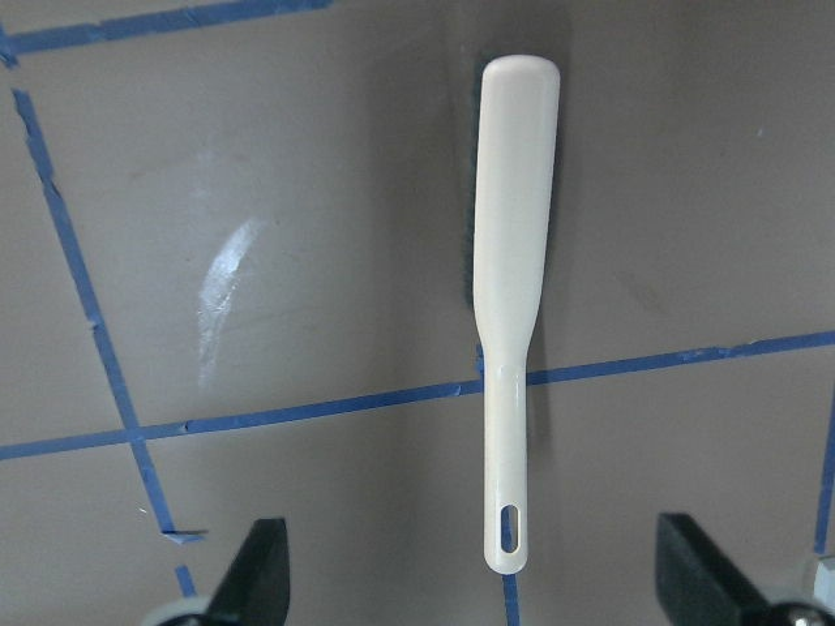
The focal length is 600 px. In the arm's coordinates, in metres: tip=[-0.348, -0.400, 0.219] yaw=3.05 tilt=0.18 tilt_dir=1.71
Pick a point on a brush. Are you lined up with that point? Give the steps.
Brush: at (519, 85)
Spot straight below the gripper: (426, 300)
Offset right in the picture ≈ 0.045 m
Offset up in the picture ≈ 0.122 m
Picture right, in the arm's axes = (cos(yaw), sin(yaw)) = (cos(3.05), sin(3.05)) = (-0.996, 0.091)
Picture up, in the arm's axes = (-sin(yaw), cos(yaw)) = (-0.091, -0.996)
Move = offset right × picture right + offset up × picture up = 0.045 × (-0.996, 0.091) + 0.122 × (-0.091, -0.996) = (-0.056, -0.117) m
New position = tip + move = (-0.348, -0.400) + (-0.056, -0.117) = (-0.404, -0.517) m
Length of the move = √((-0.056)² + (-0.117)²) = 0.130 m
Lined up (within 0.02 m)? 0.130 ≥ 0.02, so no
